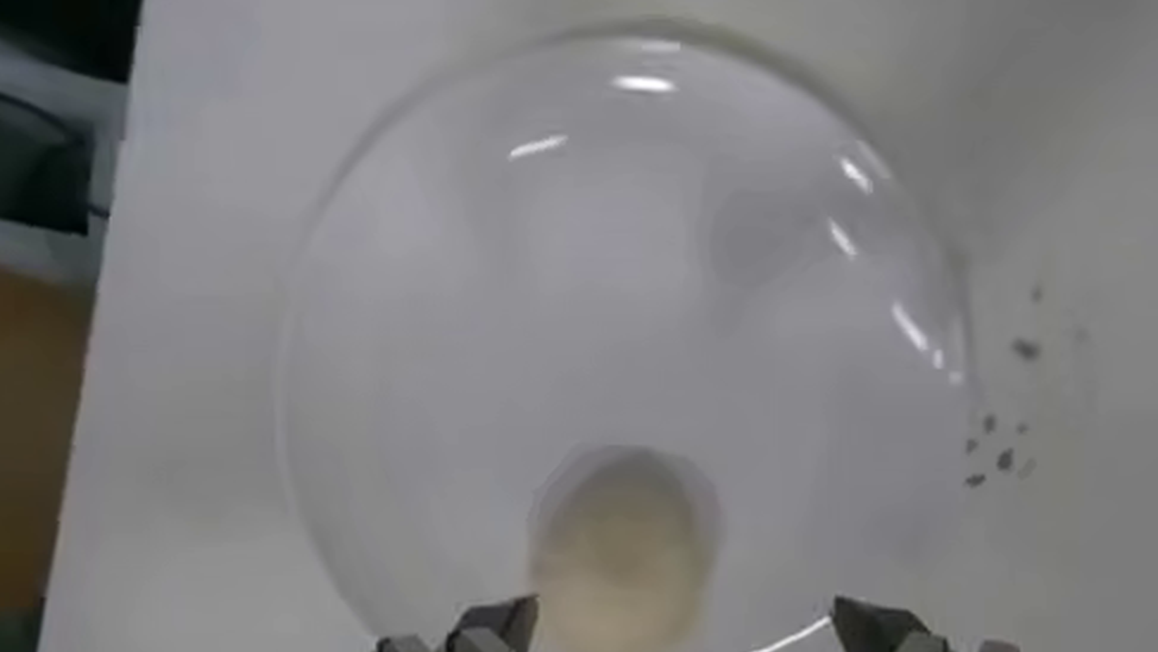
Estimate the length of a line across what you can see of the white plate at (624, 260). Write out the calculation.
Actual size: about 31.9 cm
Edges: (285, 343), (965, 375)
Size in pixels = sqrt((965 - 285)^2 + (375 - 343)^2) = 681 px
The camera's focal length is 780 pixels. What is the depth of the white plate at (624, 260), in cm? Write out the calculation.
Distance = focal length * actual size / size in pixels = 780 * 31.9 / 681 = 36.5 cm
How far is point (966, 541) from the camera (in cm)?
38.8
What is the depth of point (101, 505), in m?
0.355
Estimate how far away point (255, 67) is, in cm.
35.5
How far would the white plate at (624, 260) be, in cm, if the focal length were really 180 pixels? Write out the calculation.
Distance = focal length * actual size / size in pixels = 180 * 31.9 / 681 = 8.4 cm
